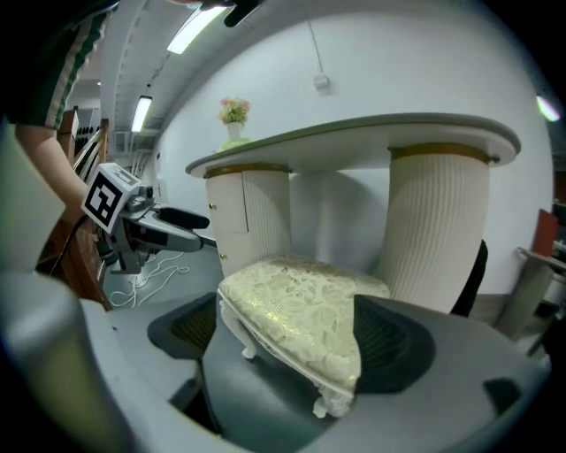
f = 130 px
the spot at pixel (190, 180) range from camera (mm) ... 1575
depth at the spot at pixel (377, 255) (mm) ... 690
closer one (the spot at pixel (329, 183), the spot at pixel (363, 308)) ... spot at pixel (363, 308)
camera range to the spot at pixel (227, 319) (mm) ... 324
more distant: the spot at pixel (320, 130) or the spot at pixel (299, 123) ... spot at pixel (299, 123)
